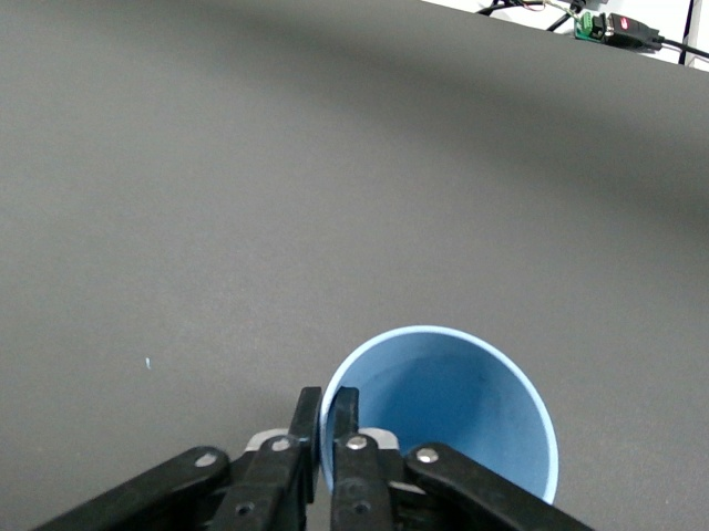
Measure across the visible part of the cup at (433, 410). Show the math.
Actual size ≈ 7.6 cm
Edge pixels: (323, 404), (550, 417)
Size in the image = √((550 − 323)² + (417 − 404)²) = 227 px
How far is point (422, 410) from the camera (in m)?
0.202
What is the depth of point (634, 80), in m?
0.416
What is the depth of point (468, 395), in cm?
17.7
